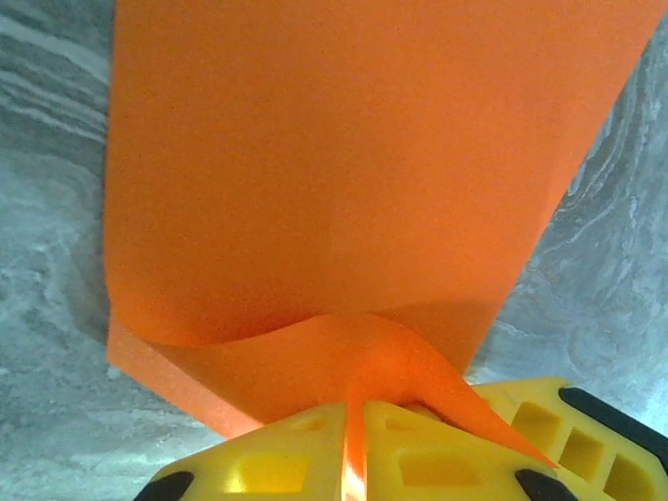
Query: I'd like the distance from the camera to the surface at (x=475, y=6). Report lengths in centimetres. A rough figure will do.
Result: 7 cm or so.
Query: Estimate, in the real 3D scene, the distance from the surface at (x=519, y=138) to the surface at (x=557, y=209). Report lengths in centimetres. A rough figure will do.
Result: Looks like 3 cm.
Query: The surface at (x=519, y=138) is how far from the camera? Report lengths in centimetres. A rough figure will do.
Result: Roughly 10 cm.
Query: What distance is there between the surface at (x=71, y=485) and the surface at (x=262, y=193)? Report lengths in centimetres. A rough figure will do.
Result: Best guess: 6 cm.
